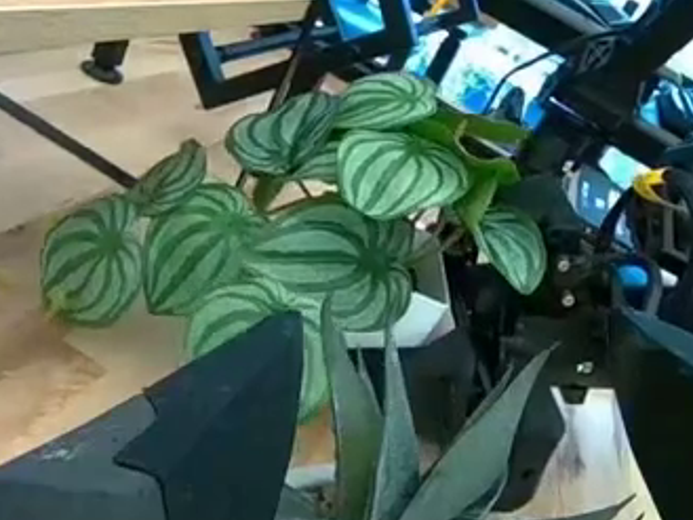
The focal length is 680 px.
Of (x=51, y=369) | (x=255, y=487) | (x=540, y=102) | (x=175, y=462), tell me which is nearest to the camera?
(x=175, y=462)

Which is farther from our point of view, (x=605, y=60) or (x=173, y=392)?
(x=605, y=60)

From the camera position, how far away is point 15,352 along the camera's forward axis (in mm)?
292

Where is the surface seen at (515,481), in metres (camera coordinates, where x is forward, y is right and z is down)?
(0.290, 0.072, 0.094)

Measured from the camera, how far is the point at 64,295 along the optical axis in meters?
0.312

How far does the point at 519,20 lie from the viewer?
1065mm

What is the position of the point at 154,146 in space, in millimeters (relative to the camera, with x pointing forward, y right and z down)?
(475, -131, -79)

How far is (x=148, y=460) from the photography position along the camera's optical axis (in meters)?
0.064

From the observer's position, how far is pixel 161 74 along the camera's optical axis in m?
0.571

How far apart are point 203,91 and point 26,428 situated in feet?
0.964

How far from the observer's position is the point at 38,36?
175 mm

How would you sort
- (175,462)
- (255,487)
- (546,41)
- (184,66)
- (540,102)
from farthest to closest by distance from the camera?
(546,41) → (540,102) → (184,66) → (255,487) → (175,462)

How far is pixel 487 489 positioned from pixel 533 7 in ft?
3.329

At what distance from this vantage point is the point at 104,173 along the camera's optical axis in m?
0.426

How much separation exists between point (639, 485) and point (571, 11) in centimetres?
89.1

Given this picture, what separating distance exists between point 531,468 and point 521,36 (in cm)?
94.5

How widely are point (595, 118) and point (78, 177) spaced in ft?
1.647

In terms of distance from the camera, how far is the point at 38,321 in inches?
12.24

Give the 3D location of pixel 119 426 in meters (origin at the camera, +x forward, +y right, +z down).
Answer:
(0.071, -0.023, 0.017)

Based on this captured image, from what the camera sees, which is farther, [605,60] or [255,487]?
[605,60]

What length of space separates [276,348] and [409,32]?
1.222 ft

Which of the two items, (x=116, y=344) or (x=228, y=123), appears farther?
(x=228, y=123)

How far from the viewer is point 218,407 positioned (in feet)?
0.244
